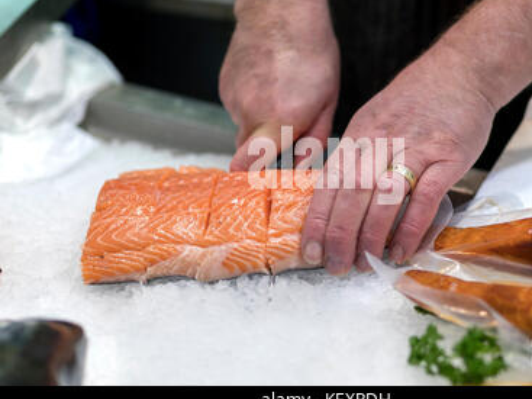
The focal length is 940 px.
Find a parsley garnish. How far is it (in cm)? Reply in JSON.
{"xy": [463, 351], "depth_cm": 76.6}
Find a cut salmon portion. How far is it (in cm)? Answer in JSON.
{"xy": [197, 225], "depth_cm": 87.9}
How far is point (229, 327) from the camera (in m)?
0.823
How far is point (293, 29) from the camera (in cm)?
105.0
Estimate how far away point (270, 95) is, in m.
1.011
